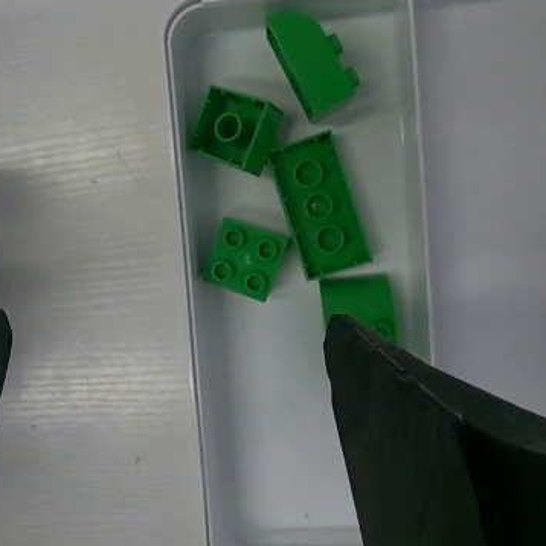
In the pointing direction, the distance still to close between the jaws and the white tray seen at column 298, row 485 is 0.9 inches.
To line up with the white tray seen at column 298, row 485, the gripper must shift right.
